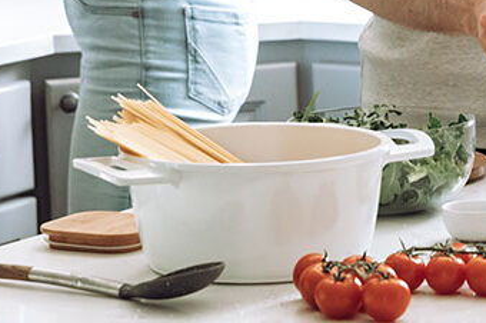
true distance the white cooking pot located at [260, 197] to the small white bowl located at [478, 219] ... 0.3m.
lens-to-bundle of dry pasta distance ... 1.8m.
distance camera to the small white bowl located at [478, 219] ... 1.9m.
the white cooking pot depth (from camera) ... 1.7m.
